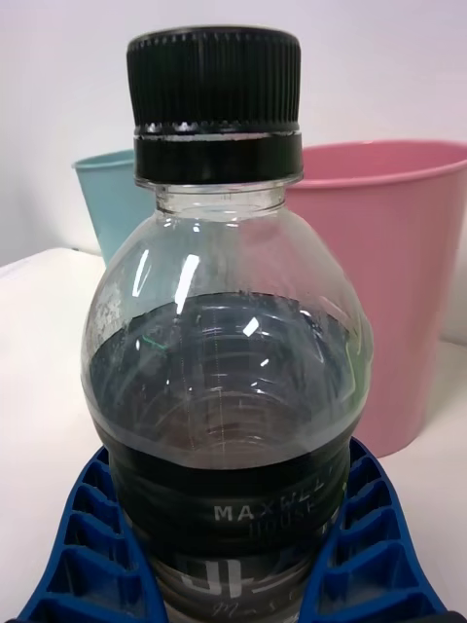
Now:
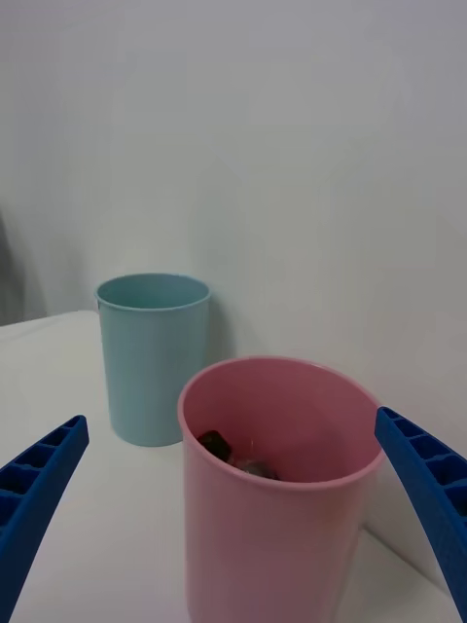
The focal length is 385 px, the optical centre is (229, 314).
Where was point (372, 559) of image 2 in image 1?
[438, 353]
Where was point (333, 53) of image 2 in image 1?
out of view
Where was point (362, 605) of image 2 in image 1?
[446, 386]
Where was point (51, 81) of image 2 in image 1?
out of view
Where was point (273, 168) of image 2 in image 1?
out of view
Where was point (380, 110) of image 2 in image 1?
out of view
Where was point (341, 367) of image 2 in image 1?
hidden
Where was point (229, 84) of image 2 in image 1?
out of view
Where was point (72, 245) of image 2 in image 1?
[17, 186]
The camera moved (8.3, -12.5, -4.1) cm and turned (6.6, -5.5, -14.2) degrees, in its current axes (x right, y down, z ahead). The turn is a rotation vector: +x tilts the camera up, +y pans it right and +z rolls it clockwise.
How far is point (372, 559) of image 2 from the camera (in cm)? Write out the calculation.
Match in image 1: (438, 353)
Lens distortion: small
With the camera's turn undone = (438, 353) rotated by (-6.6, 5.5, 14.2) degrees = (471, 462)
Disparity in x = 471 - 372 = 99 px
Pixels from centre = 471 - 229 = 242 px
Depth = (focal length * move right - pixels from centre * move ahead) / disparity = (385 * 8.3 - 242 * (-4.1)) / 99 = (3195.5 - (-992.2)) / 99 = 4187.7 / 99 = 42.3 cm
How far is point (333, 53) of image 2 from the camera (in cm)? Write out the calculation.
Match in image 1: out of view, so can't triangulate
Depth ~ 37.3 cm
